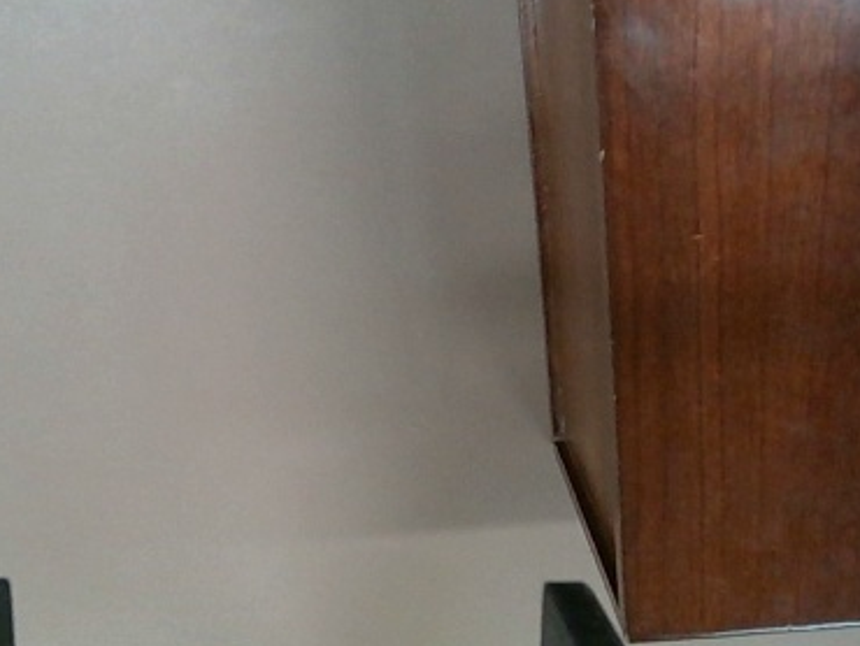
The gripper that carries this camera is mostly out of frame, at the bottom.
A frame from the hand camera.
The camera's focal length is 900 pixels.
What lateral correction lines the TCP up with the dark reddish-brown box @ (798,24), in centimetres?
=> Roughly 18.8 centimetres to the right for the dark reddish-brown box @ (798,24).
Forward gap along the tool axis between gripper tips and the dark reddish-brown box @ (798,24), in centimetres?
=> 19.3 centimetres along the approach axis.
